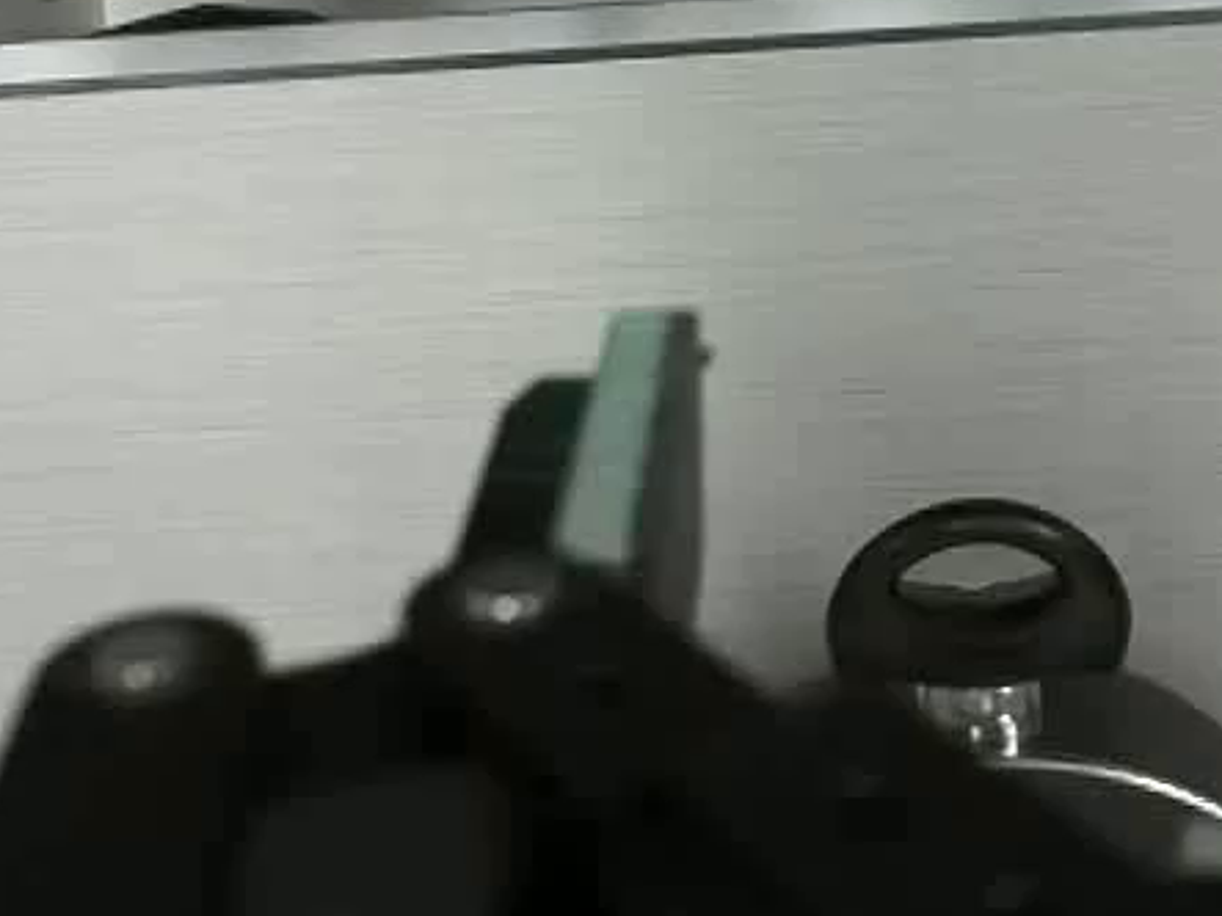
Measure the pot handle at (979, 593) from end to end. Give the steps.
True size ≈ 8.2 cm
Edges: (831, 593), (1126, 593)
Size in the image = 1126 - 831 = 295 px
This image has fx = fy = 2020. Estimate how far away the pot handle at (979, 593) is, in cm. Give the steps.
Depth = focal length · true size / size in the image = 2020 · 8.2 / 295 = 56.1 cm
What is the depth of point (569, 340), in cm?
65.4
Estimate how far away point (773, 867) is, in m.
0.088
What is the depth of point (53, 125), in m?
0.645
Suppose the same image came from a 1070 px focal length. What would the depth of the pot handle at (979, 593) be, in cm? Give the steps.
Depth = focal length · true size / size in the image = 1070 · 8.2 / 295 = 29.7 cm
